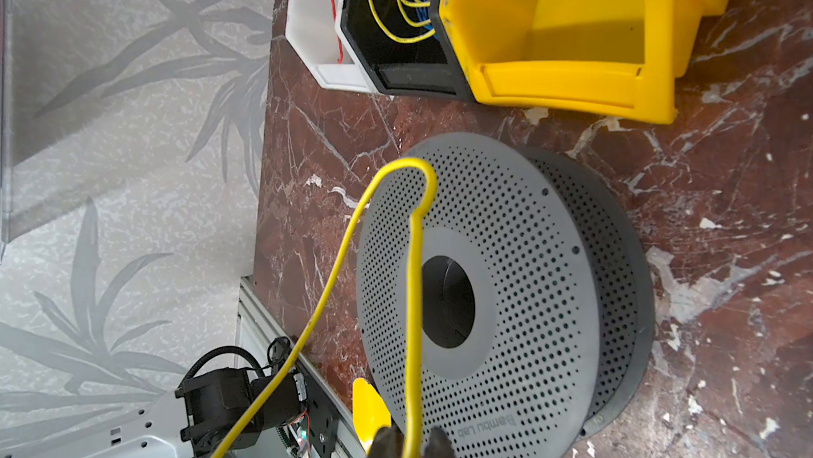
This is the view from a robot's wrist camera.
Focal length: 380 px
In this image, is the white bin at pixel (x=314, y=19) less than 800 millimeters from the tips of the fingers?
a) Yes
b) No
Answer: a
Is the grey spool at pixel (x=527, y=383) within a radius of 270 millimeters around the gripper fingertips?
a) No
b) Yes
Answer: b
